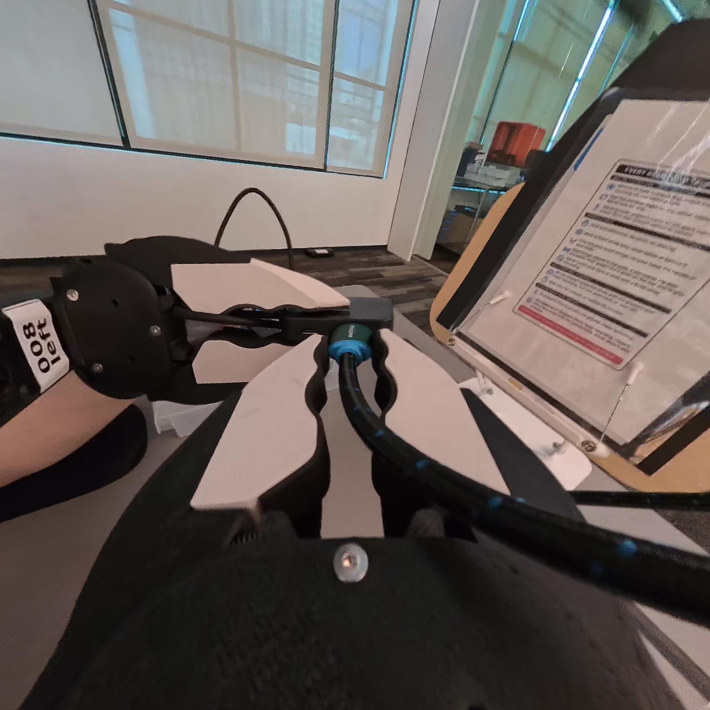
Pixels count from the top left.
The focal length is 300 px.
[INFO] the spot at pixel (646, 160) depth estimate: 11.4 in
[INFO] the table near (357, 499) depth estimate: 14.2 in
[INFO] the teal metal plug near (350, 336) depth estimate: 5.4 in
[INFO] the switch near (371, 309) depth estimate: 6.2 in
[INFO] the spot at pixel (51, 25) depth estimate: 64.4 in
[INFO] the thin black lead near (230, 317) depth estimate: 6.3 in
